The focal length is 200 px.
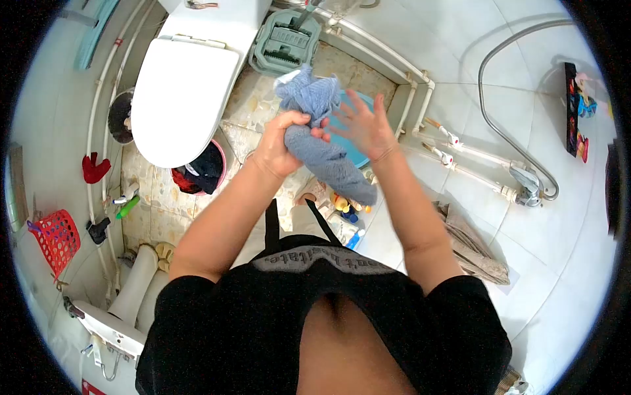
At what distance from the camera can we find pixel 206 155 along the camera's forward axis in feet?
2.698

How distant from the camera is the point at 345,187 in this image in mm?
279

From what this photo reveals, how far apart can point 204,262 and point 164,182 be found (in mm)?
987

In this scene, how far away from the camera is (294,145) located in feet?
0.809

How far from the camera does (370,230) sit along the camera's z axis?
97.0 centimetres

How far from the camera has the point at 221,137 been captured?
92.5cm

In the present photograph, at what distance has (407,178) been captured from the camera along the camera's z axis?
31.0 cm

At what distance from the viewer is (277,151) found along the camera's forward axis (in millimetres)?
264

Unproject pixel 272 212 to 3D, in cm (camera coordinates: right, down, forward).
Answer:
(-10.0, 5.6, 47.9)

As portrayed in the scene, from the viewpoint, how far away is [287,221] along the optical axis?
1170 millimetres

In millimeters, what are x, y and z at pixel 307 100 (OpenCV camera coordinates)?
(-7, -114, 241)

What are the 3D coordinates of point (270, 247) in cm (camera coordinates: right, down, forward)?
(-8.3, 11.3, 37.3)

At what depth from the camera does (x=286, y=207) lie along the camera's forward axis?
115.3 centimetres

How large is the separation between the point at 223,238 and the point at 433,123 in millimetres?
699
